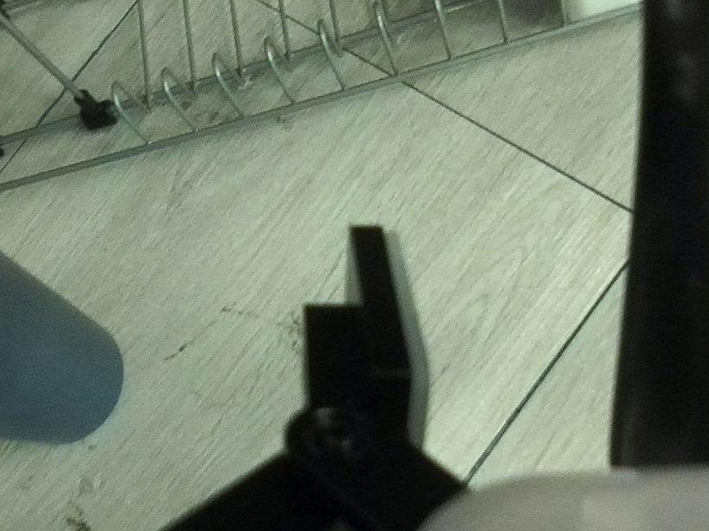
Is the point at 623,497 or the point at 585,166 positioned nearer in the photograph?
the point at 623,497

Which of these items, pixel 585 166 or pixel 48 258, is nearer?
pixel 585 166

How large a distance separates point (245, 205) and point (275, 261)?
0.117 ft

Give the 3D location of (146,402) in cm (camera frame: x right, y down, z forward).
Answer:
(-10.2, 6.7, 44.4)

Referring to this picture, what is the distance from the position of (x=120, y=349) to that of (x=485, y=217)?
0.623 feet

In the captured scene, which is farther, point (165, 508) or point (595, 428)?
point (165, 508)

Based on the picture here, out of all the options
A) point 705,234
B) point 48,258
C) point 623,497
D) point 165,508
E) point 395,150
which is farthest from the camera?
point 48,258

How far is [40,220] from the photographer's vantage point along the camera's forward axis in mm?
495

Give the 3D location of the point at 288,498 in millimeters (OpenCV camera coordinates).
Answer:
(-7, 26, 103)

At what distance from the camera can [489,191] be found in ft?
1.43

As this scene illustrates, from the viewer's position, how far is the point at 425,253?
1.420 ft

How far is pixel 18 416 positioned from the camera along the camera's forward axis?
37.5 centimetres

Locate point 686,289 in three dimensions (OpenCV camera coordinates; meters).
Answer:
(0.051, 0.004, 0.146)

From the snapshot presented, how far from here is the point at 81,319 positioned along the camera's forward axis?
1.375 feet

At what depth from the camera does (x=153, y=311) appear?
1.506ft

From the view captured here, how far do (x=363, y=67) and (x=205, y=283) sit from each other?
0.14m

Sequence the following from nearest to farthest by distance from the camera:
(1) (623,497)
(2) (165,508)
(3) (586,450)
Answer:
(1) (623,497)
(3) (586,450)
(2) (165,508)

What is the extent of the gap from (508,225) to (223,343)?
145 millimetres

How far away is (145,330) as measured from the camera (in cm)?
45.7

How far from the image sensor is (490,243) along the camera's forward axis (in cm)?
42.7

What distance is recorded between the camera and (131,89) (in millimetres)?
506

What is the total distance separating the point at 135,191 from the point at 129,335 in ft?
0.26

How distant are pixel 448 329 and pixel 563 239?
0.212ft
